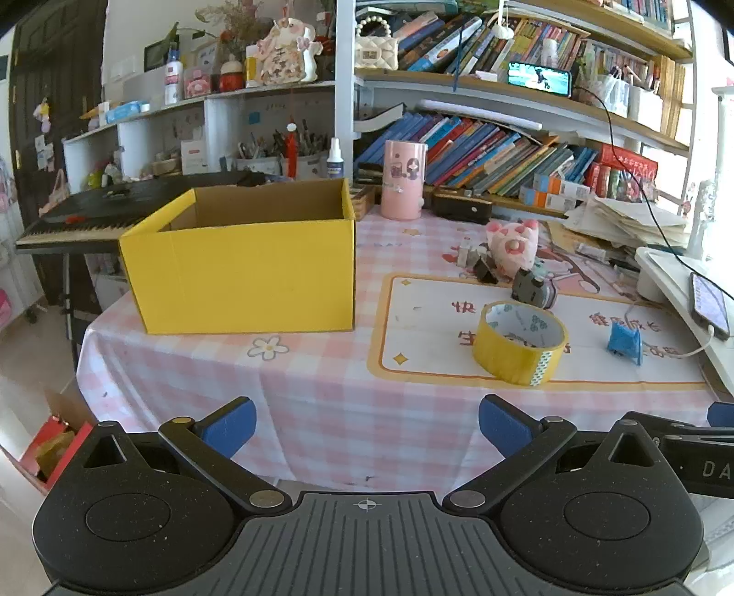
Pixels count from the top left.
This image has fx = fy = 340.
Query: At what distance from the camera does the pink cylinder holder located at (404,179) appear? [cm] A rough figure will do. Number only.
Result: 63
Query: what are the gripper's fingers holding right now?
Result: nothing, they're open and empty
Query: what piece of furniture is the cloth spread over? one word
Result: table
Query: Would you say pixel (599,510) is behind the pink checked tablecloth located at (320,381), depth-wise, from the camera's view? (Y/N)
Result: N
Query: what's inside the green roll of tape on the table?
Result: the roll of tape is yellow, not green, and its middle looks empty.
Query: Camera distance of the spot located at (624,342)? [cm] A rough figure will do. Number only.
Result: 31
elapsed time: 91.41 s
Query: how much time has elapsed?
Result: 91.41 s have elapsed.
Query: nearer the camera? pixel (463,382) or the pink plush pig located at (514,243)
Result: pixel (463,382)
